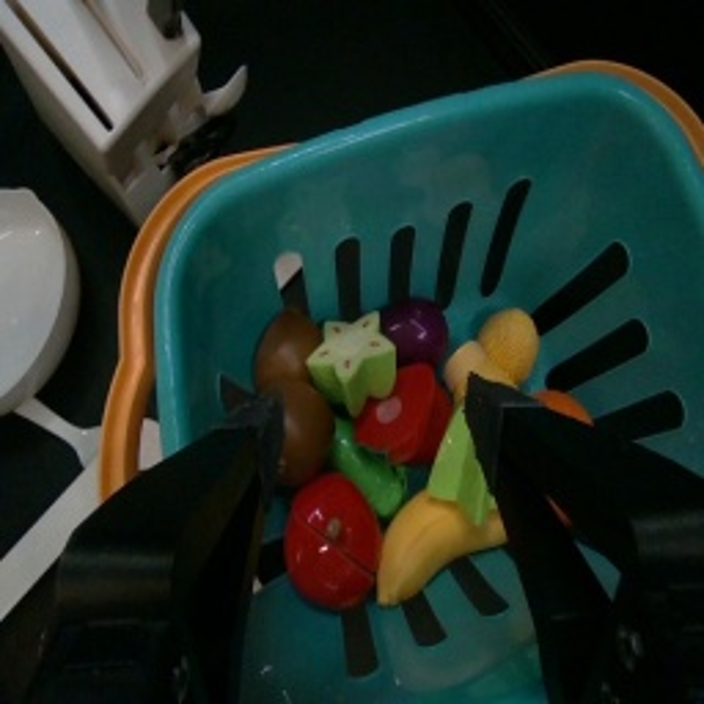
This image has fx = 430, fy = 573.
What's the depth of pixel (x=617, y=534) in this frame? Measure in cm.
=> It's 7.4 centimeters away.
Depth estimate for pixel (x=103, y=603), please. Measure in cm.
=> Pixel (x=103, y=603) sits about 7.0 centimeters away.
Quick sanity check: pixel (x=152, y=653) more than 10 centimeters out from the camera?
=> no
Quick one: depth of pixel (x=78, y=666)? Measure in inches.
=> Its depth is about 2.6 inches.
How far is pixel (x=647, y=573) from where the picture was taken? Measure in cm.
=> Close to 7.0 centimeters.
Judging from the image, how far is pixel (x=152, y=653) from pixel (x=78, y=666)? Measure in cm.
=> About 1.1 centimeters.
